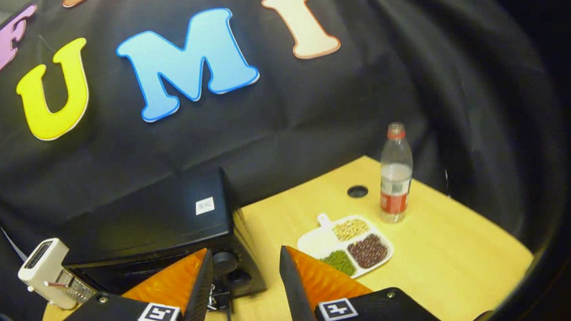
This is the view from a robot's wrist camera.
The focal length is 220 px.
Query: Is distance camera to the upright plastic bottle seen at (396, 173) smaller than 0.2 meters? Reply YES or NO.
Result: NO
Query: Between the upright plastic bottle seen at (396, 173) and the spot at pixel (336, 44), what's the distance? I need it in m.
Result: My estimate is 0.507 meters.
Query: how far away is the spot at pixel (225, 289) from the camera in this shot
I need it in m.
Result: Close to 0.266 meters.
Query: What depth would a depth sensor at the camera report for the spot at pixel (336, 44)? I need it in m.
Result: 0.588 meters.
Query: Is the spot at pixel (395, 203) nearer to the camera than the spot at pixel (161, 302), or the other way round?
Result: The spot at pixel (161, 302) is closest.
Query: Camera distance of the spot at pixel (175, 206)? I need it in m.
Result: I'd estimate 0.315 meters.
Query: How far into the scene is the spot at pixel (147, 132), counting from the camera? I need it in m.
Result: Roughly 0.467 meters.
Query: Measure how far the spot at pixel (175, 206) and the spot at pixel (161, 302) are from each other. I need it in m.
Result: Straight line: 0.283 meters.
